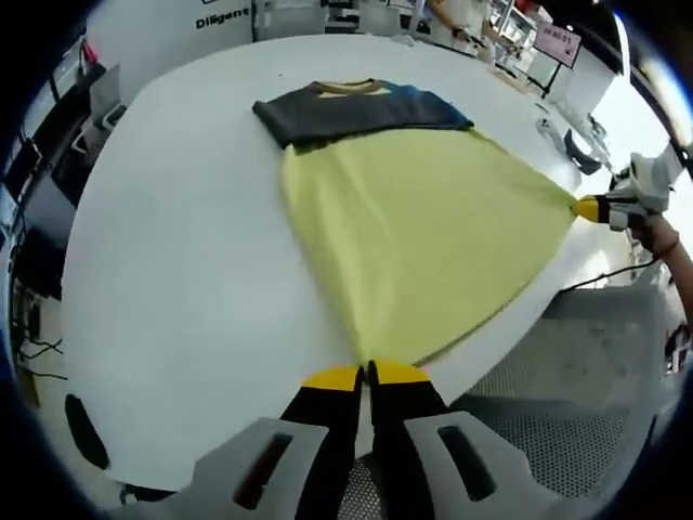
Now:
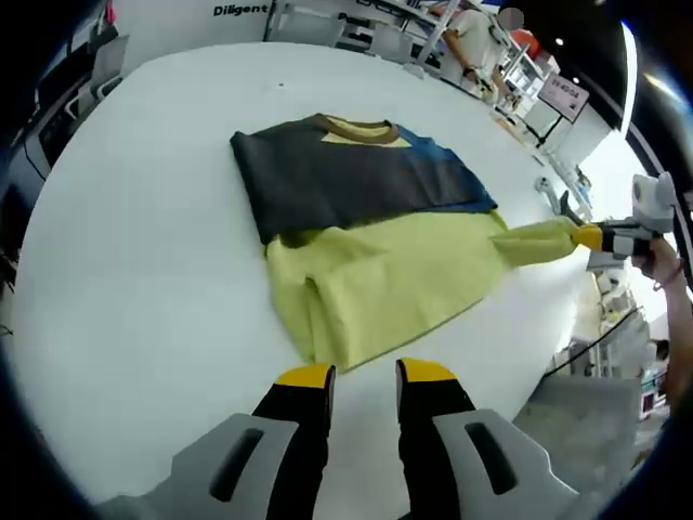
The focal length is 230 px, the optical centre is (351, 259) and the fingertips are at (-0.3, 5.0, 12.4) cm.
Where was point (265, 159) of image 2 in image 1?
[281, 115]
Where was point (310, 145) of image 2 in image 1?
[310, 101]
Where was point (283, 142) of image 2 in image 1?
[290, 101]
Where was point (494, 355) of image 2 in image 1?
[496, 254]
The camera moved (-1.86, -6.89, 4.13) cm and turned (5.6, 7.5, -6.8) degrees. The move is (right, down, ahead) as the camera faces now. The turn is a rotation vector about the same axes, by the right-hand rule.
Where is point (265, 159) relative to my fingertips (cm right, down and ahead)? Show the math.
In image 1: (281, 115)
Lens distortion: too large to triangulate
Depth ≈ 19.7 cm
Right of the camera ≈ -8.4 cm
Down from the camera ≈ -9.7 cm
From the fingertips = (right, down, depth) - fingertips = (-8.4, -9.7, 19.7) - (-0.3, 5.0, 12.4) = (-8.1, -14.7, 7.3) cm
Between the fingers? no
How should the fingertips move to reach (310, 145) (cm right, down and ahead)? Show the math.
In image 1: (310, 101)
Lens distortion: too large to triangulate
Depth ≈ 23.1 cm
Right of the camera ≈ -4.7 cm
Down from the camera ≈ -12.7 cm
From the fingertips = (right, down, depth) - fingertips = (-4.7, -12.7, 23.1) - (-0.3, 5.0, 12.4) = (-4.4, -17.7, 10.7) cm
Between the fingers? no
